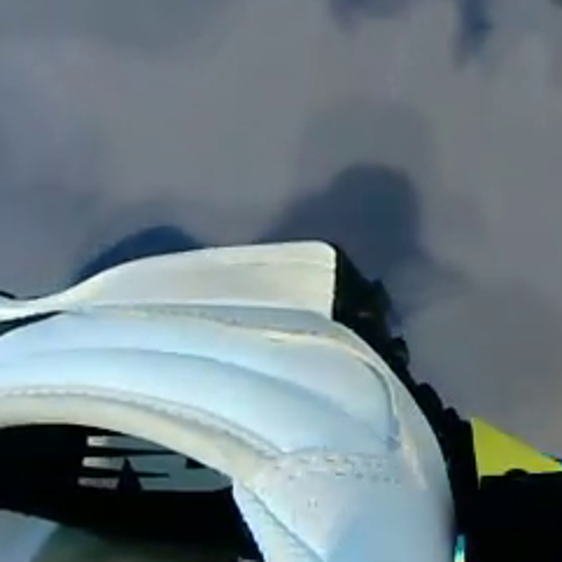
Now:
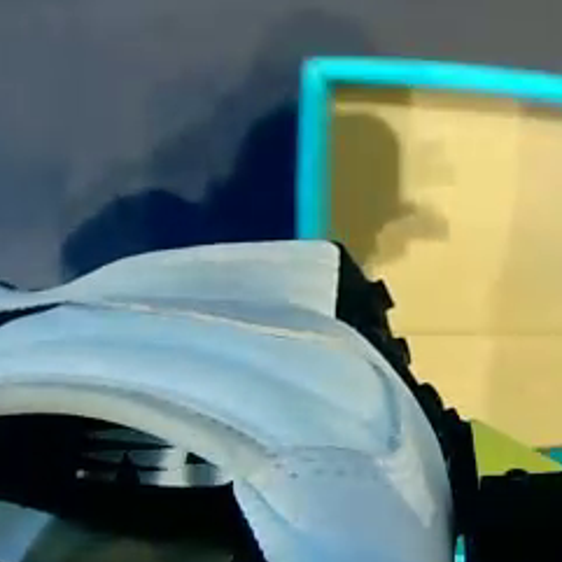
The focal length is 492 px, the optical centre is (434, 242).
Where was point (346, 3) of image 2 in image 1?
[456, 392]
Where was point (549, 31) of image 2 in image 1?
out of view
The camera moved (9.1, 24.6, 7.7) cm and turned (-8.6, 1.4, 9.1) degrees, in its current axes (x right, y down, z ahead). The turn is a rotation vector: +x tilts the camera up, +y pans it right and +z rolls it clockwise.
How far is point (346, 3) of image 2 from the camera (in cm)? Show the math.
Same point in image 1: (456, 392)
Lens distortion: too large to triangulate
Depth by eye ~ 34.3 cm
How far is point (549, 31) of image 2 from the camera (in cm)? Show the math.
Same point in image 1: out of view, so can't triangulate
Depth by eye ~ 37.3 cm
